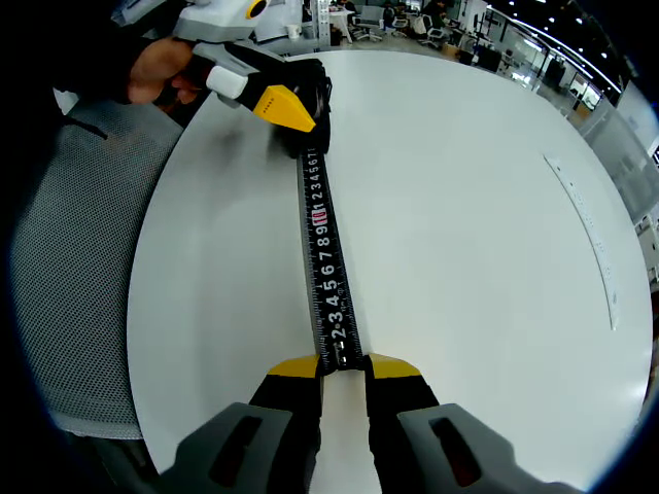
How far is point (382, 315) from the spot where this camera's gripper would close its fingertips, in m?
0.034

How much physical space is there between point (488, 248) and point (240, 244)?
20.4 cm

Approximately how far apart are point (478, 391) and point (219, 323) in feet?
0.639

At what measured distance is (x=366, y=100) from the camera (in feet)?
0.799

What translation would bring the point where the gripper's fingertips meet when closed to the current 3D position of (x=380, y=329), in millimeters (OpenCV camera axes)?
(23, -12, 8)

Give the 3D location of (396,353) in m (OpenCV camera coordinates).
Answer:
(0.038, 0.065, 0.126)

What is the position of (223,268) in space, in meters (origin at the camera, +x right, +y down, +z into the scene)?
(-0.089, 0.012, 0.154)

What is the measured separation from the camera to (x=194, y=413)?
4.18 inches

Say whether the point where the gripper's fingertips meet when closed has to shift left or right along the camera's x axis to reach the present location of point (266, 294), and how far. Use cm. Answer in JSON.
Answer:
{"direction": "left", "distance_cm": 5.4}

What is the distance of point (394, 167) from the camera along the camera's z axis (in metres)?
0.188

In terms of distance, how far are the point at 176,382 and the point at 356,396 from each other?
5.58 inches

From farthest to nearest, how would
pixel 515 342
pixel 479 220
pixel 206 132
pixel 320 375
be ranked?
pixel 206 132, pixel 479 220, pixel 515 342, pixel 320 375

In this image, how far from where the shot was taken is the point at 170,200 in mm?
189

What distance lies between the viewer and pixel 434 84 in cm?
28.0

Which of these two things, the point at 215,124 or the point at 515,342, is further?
the point at 215,124

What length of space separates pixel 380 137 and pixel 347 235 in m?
0.125

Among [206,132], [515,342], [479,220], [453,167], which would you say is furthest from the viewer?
[206,132]

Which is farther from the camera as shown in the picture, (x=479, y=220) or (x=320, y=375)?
(x=479, y=220)

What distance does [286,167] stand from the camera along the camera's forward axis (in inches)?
7.58

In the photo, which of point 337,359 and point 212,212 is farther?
point 212,212

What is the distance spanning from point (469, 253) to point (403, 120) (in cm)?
17.7

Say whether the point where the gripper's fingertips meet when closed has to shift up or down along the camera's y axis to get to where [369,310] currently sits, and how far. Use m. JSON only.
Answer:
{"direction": "up", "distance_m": 0.024}

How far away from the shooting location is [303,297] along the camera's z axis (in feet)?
0.470

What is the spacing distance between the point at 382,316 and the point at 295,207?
0.107 m

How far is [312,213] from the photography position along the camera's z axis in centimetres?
15.7

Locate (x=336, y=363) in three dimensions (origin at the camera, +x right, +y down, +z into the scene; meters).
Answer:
(-0.001, 0.062, 0.111)

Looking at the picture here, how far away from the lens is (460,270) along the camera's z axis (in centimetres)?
14.6
